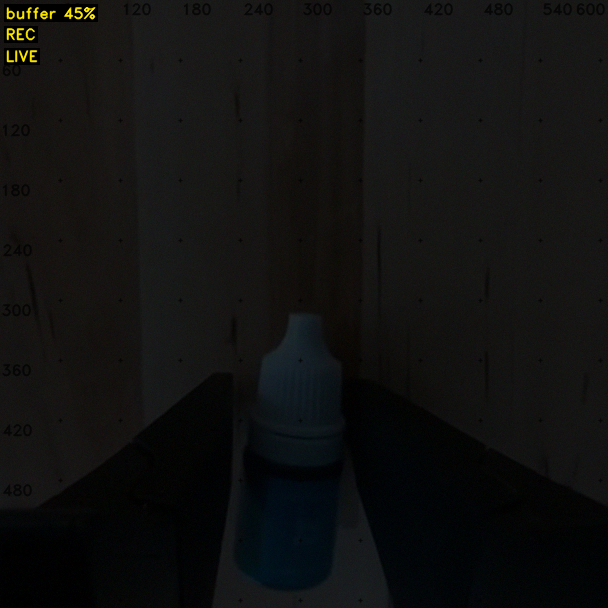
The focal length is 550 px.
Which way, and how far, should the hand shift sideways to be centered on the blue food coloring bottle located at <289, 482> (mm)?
Around 4 millimeters left.
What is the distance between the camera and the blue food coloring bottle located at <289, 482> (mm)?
The depth is 86 millimeters.
